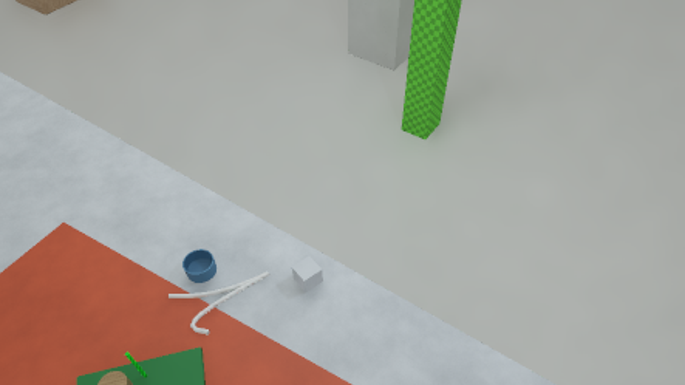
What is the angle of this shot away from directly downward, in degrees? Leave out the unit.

44

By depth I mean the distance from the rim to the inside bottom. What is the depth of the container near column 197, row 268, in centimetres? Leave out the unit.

1.7

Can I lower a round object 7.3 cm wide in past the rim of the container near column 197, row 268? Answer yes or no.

No

